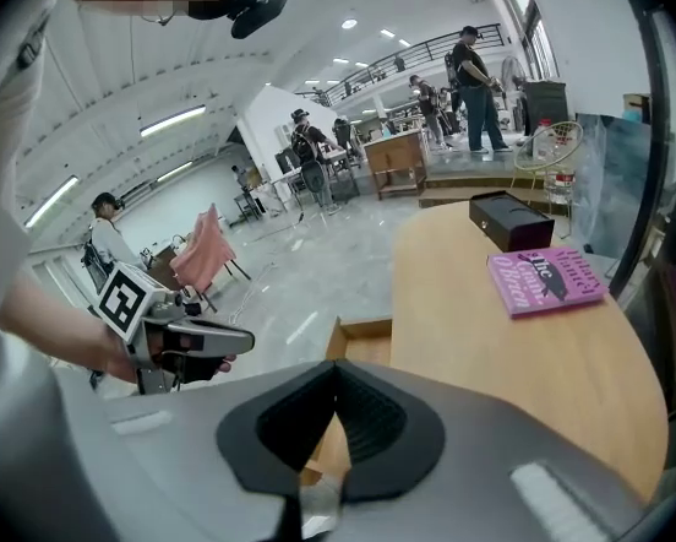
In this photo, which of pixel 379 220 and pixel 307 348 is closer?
pixel 307 348

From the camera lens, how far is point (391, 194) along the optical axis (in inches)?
101.24

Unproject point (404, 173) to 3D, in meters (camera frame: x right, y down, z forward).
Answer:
(0.933, -1.351, 2.307)

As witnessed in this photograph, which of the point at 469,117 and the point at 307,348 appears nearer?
the point at 307,348

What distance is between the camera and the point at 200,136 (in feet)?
11.879

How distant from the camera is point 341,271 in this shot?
4.692ft

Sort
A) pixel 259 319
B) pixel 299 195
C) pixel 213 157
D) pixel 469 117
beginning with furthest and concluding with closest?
pixel 213 157 > pixel 299 195 > pixel 469 117 > pixel 259 319

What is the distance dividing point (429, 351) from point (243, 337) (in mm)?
296

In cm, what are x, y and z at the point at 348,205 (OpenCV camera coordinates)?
(16.8, -104.7, 284.1)

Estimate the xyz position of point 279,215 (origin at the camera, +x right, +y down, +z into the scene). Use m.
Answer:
(-1.404, -1.345, 4.226)

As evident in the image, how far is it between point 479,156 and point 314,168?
240.3 centimetres

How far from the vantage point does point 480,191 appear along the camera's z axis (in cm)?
146.3

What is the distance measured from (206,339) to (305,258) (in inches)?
67.18

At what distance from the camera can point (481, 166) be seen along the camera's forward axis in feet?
5.552

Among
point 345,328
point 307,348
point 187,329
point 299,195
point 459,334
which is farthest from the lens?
point 299,195

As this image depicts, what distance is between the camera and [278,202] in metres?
4.409

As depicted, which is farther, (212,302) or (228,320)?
(212,302)

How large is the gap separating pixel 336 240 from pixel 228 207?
507.8 centimetres

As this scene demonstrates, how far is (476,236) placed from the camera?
0.474m

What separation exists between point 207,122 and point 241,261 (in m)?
3.904

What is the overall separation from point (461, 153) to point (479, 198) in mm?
2896

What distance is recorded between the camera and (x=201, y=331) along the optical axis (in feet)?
0.572

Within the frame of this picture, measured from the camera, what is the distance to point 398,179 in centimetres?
242.4
